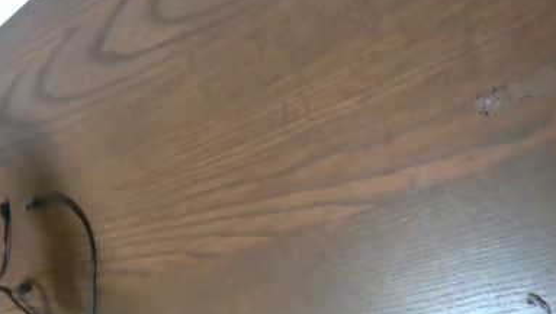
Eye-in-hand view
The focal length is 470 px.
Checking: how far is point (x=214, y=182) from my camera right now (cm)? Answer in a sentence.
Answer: In this image, the depth of point (x=214, y=182) is roughly 45.8 cm.
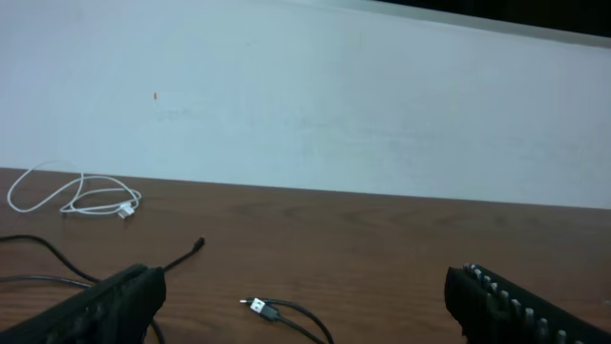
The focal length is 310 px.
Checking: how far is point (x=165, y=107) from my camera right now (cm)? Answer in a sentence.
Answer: In this image, the depth of point (x=165, y=107) is roughly 57.3 cm.
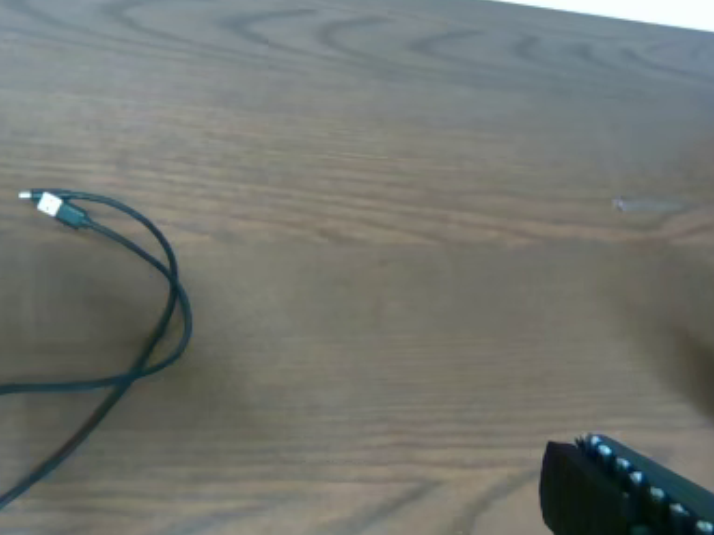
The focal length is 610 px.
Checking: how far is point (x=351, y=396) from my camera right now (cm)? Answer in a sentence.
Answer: In this image, the depth of point (x=351, y=396) is roughly 40.3 cm.
